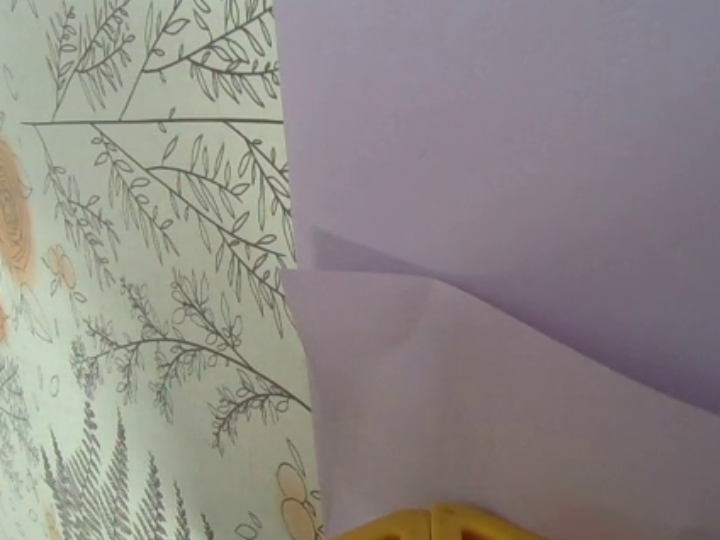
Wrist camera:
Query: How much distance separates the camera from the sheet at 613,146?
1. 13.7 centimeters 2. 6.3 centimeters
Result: 2.
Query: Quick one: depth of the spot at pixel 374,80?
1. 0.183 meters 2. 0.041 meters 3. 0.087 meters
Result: 3.
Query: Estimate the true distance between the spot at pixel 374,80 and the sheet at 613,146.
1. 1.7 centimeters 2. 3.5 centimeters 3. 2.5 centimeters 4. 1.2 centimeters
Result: 2.
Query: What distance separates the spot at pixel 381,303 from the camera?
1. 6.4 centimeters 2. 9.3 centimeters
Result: 2.
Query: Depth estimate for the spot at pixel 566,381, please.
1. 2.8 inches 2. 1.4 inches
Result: 1.
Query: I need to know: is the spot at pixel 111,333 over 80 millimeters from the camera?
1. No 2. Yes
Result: 2.
